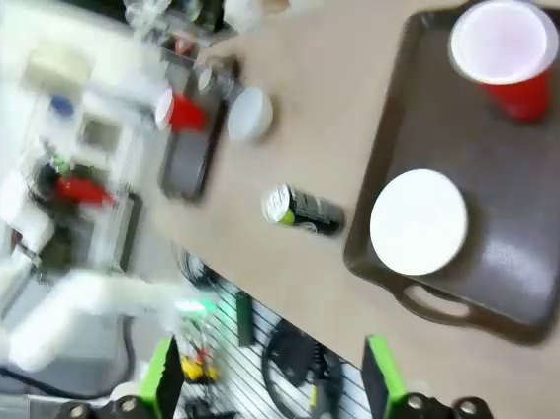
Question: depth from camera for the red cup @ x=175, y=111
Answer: approx. 88 cm

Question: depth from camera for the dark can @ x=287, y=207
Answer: approx. 44 cm

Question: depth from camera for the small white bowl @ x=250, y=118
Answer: approx. 67 cm

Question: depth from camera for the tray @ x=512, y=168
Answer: approx. 32 cm

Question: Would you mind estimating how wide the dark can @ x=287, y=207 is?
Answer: approx. 5 cm

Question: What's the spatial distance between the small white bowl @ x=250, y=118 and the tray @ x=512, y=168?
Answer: approx. 49 cm

